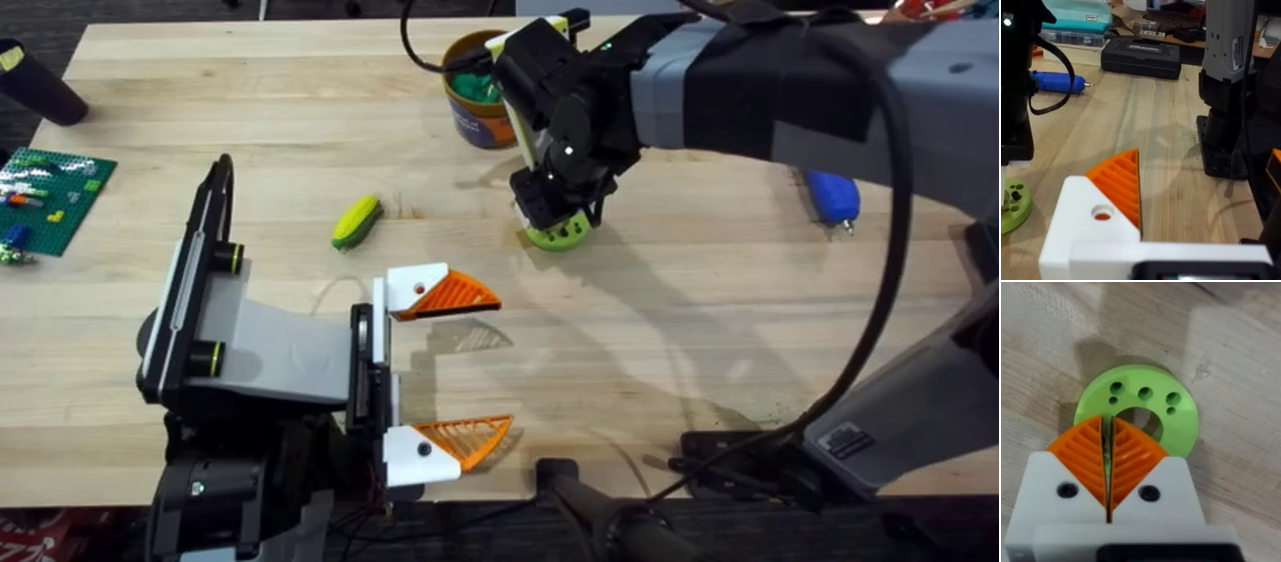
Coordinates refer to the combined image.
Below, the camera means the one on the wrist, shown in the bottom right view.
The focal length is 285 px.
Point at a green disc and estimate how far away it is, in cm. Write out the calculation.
Position in the image: (1161, 410)
Edges: (1087, 387), (1199, 422)
Apparent size = sqrt((1199 - 1087)**2 + (422 - 387)**2) = 117 px
Actual size ~ 8.9 cm
Distance from the camera = focal length * actual size / apparent size = 285 * 8.9 / 117 = 21.7 cm
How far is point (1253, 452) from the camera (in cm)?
24.0
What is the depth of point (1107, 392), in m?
0.206
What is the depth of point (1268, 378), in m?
0.216
